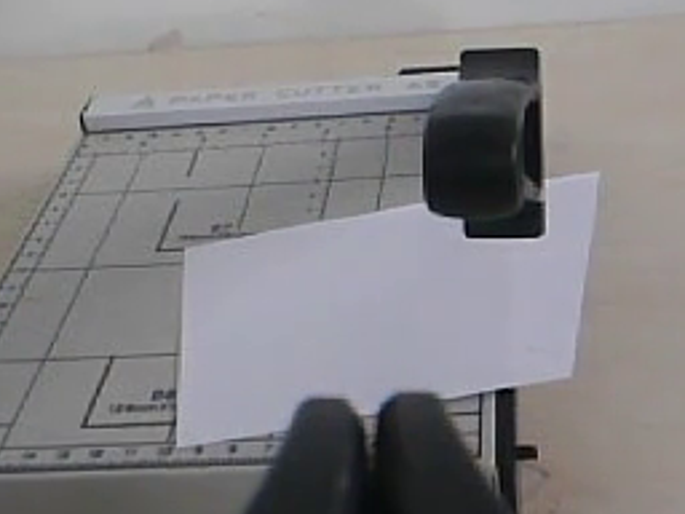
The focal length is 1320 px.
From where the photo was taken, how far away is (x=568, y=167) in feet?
1.84

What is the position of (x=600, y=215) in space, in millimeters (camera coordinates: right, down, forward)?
(104, -17, 528)

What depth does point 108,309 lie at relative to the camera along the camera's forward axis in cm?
45.0

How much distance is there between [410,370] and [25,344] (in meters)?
0.13

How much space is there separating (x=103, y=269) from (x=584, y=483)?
18.2 cm

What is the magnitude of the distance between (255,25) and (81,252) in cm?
25.9

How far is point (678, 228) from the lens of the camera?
1.680 ft

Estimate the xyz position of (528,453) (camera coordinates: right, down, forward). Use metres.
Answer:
(0.058, 0.061, 0.416)

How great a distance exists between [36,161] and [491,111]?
0.43 meters

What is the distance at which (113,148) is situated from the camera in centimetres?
54.8

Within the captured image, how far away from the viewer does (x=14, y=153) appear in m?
0.64

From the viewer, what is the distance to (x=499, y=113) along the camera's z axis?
0.24m

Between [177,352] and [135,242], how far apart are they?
0.07 m

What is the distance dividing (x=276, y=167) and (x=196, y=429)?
15.1 cm

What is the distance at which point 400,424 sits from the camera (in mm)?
112

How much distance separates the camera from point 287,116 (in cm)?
54.8

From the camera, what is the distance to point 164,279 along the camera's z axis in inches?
18.14

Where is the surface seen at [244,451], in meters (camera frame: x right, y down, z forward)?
(-0.028, 0.055, 0.381)
